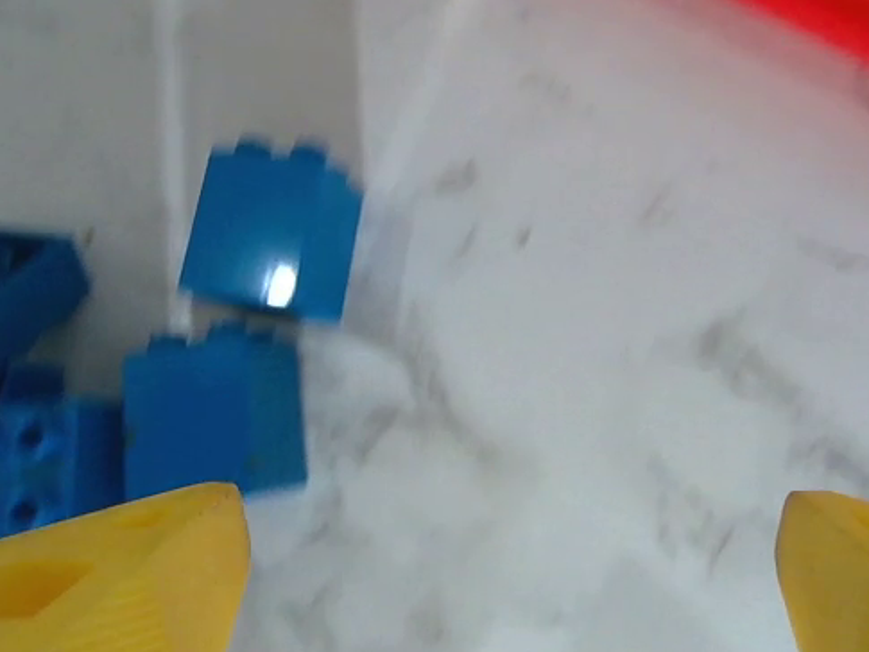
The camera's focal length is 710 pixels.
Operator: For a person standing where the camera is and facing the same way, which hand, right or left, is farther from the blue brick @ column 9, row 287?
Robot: Right.
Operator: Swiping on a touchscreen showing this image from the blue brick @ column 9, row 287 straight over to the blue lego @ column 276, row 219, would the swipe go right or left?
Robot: Right.
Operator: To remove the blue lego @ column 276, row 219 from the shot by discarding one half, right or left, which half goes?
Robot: Left.
